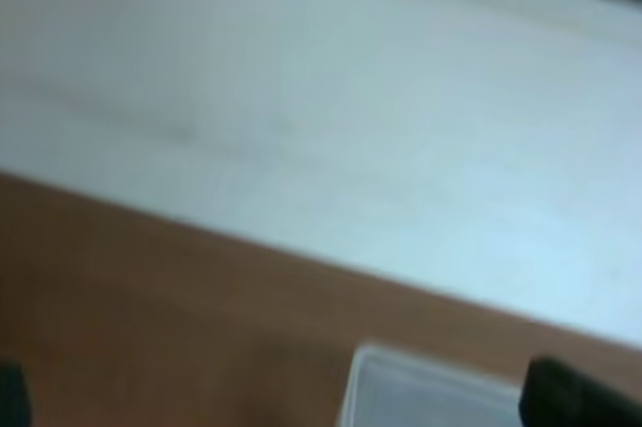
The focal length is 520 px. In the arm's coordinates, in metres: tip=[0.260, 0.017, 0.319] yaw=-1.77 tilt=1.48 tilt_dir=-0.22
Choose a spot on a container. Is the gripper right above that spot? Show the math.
Container: at (429, 419)
Spot straight below the gripper: below the picture
Offset right in the picture ≈ 0.205 m
Offset up in the picture ≈ 0.231 m
Picture right, in the arm's axes = (cos(yaw), sin(yaw)) = (cos(-1.77), sin(-1.77)) = (-0.198, -0.980)
Picture up, in the arm's axes = (-sin(yaw), cos(yaw)) = (0.980, -0.198)
Move = offset right * picture right + offset up * picture up = 0.205 * (-0.198, -0.980) + 0.231 * (0.980, -0.198) = (0.186, -0.247) m
Goal = tip + move = (0.260, 0.017) + (0.186, -0.247) = (0.446, -0.230) m
Length of the move = sqrt(0.186^2 + (-0.247)^2) = 0.309 m
Lined up (within 0.02 m)? 0.309 >= 0.02, so no
